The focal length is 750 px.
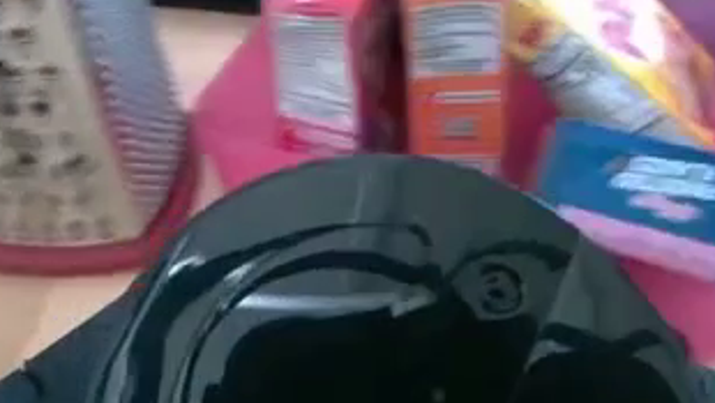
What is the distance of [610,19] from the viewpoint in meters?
0.360

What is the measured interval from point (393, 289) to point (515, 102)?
1.001 feet

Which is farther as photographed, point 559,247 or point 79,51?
point 79,51

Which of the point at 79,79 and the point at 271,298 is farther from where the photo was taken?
the point at 79,79

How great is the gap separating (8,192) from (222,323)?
29.5 cm

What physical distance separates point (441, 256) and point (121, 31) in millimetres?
262

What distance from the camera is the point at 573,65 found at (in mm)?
343

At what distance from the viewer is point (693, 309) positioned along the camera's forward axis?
0.975ft

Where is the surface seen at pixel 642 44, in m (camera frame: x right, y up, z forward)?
(0.133, 0.075, 0.368)

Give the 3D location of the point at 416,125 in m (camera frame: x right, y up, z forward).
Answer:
(0.025, 0.035, 0.343)

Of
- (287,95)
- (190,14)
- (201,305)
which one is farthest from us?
(190,14)

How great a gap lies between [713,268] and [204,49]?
319 mm

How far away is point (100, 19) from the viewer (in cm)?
27.5

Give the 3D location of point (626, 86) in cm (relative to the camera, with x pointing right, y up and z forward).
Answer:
(11.9, 5.2, 34.8)

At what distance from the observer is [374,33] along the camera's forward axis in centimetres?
30.9

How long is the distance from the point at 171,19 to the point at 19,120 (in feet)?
0.706

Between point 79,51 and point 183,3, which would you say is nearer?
point 79,51

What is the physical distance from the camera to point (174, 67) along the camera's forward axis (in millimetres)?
451

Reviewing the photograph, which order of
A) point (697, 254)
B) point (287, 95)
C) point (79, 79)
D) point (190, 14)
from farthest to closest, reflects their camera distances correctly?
1. point (190, 14)
2. point (287, 95)
3. point (79, 79)
4. point (697, 254)

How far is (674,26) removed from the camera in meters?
0.395

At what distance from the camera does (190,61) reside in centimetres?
45.4

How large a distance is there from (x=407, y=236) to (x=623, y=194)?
0.213 metres

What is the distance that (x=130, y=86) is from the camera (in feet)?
1.012
